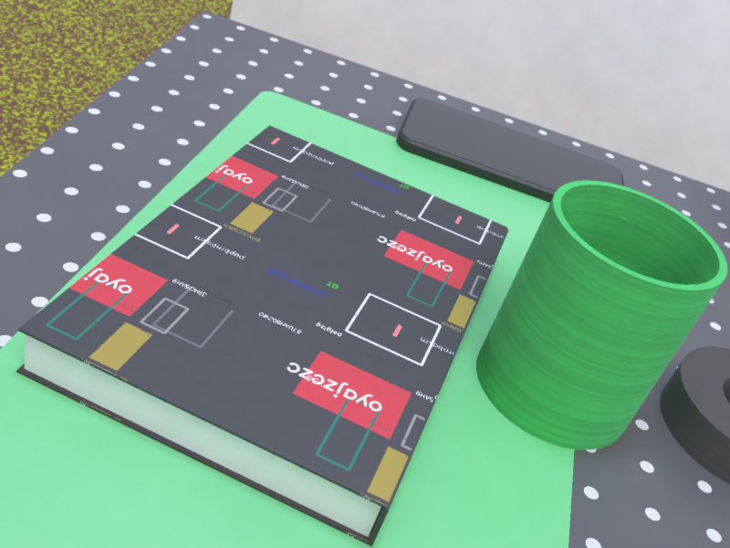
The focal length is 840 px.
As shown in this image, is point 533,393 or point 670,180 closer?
point 533,393

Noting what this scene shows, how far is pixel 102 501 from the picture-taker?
25.5 cm

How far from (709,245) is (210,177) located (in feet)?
0.694

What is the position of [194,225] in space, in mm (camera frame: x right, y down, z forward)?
(-70, -20, 345)

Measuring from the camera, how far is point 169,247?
0.329 m

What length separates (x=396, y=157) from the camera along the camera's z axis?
48.6cm

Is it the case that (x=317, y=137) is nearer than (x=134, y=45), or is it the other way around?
(x=317, y=137)

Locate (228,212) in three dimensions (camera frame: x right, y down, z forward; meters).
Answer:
(-0.059, -0.026, 0.359)

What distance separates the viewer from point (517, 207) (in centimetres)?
47.8

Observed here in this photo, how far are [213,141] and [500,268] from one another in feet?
0.540

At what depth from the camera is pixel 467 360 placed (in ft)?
1.169

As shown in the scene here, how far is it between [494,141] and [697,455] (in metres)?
0.243

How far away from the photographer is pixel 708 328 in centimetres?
43.1

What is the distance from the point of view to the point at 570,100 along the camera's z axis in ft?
2.241

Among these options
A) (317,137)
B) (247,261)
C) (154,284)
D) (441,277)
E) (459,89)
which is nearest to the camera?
(154,284)

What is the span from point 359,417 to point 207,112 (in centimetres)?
24.5

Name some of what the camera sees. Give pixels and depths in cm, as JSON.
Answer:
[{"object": "book", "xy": [278, 326], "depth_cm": 31.0}]

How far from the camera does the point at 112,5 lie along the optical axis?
2506 millimetres
